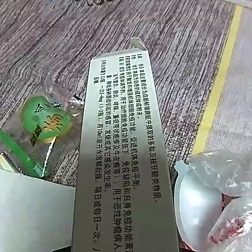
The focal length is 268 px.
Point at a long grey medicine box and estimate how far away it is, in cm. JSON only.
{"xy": [126, 213], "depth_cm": 8.3}
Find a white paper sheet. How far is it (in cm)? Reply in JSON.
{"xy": [12, 225], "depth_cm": 16.4}
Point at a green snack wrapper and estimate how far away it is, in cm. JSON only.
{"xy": [39, 126], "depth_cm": 22.1}
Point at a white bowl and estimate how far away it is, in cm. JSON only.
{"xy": [196, 209], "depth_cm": 19.8}
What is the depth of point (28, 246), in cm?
15.9
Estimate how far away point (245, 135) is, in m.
0.23
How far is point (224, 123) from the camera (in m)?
0.24
